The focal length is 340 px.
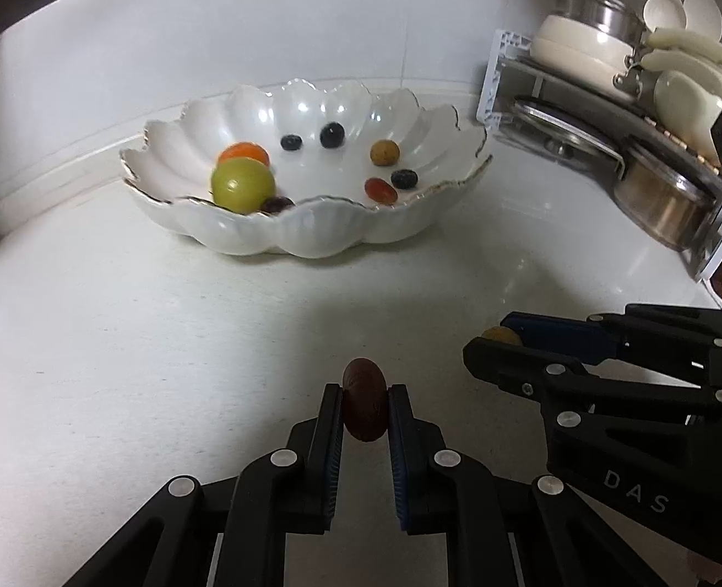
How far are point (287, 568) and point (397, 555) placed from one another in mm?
45

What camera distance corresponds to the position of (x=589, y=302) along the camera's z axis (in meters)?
0.21

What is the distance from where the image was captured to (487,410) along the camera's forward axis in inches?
6.11

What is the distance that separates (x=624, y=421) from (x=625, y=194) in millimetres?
415

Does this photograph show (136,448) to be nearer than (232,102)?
Yes

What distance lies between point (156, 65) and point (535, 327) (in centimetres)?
42.1

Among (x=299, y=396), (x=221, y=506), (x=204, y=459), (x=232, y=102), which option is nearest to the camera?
(x=221, y=506)

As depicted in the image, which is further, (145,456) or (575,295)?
(575,295)

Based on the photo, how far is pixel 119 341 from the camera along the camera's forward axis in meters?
0.17

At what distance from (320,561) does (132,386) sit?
130 millimetres

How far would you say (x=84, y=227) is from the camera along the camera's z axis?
0.24 meters

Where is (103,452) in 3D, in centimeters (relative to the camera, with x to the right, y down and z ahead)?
(-13.0, 7.8, 12.0)

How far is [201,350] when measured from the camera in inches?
6.64

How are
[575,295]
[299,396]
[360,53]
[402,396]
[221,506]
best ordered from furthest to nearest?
[360,53] > [575,295] > [299,396] > [402,396] > [221,506]

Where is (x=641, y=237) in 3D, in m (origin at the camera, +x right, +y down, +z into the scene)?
(0.341, -0.072, 0.304)

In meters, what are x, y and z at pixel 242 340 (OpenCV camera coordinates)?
(-0.065, 0.025, 0.175)

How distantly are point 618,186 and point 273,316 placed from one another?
17.85 inches

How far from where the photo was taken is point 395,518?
118 mm

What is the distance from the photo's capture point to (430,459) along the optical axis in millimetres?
73

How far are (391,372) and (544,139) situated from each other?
1.748 feet

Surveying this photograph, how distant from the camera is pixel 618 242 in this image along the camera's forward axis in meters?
0.28

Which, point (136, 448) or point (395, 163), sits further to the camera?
point (395, 163)

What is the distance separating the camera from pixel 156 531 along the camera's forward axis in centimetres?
4.8
